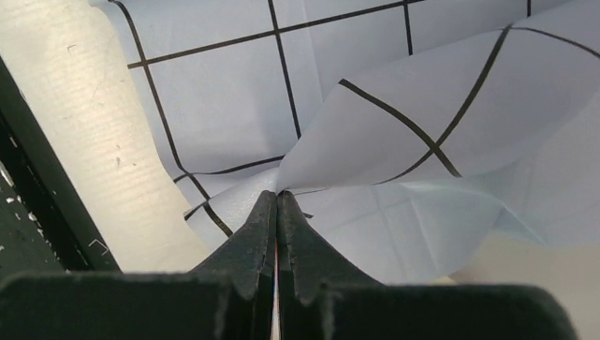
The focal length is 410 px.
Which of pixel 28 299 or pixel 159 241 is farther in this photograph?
pixel 159 241

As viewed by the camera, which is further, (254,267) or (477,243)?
(477,243)

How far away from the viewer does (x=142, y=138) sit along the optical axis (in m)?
0.254

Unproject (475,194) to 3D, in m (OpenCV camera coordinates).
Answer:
(0.126, 0.017, 0.298)

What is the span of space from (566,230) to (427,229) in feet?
0.333

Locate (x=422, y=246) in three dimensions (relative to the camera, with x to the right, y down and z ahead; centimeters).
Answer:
(9.1, 5.7, 30.8)

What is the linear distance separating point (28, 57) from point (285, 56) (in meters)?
0.151

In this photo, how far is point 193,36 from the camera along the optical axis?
23.5cm

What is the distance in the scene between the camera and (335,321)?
0.032 metres

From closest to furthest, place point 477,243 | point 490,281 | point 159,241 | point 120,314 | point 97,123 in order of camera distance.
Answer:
point 120,314, point 97,123, point 159,241, point 477,243, point 490,281

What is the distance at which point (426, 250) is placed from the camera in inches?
12.18

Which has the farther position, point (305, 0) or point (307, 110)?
point (307, 110)

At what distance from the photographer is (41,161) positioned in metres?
0.249

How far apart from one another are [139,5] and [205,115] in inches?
2.96

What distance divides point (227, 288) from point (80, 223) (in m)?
0.280

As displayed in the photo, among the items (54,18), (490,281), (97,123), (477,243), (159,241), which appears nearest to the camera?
(54,18)

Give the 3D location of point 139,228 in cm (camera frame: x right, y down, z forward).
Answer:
(-11.2, 4.0, 27.9)

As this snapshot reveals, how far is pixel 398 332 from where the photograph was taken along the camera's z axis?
31 millimetres

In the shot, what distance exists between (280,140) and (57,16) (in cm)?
15.1

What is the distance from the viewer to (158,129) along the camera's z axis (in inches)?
9.98

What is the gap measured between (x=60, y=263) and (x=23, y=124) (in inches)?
4.01

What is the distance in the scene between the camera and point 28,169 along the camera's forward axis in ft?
0.819

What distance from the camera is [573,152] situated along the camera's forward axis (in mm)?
285
